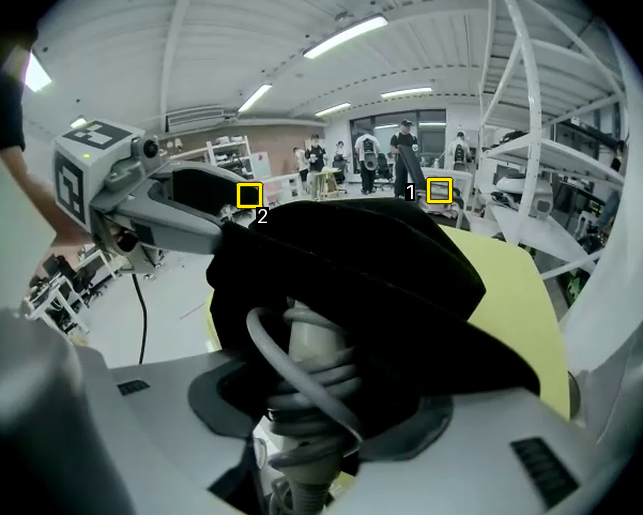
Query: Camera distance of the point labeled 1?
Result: about 1.26 m
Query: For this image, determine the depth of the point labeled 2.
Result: about 0.16 m
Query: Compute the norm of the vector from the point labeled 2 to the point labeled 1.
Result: about 1.71 m
